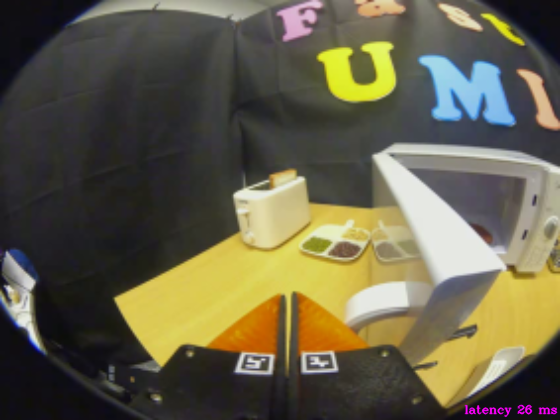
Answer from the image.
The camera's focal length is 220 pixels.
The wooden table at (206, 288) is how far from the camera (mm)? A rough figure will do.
432mm
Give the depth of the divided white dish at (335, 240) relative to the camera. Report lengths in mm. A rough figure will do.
533mm
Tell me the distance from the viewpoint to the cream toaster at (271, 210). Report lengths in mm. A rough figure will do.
520mm
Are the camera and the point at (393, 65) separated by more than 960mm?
no
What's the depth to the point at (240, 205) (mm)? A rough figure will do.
526mm
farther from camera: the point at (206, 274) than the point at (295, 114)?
no
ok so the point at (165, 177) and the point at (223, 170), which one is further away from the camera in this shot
the point at (223, 170)
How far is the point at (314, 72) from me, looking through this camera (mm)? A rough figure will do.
726mm
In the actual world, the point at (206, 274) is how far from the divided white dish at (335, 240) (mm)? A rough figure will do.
336mm
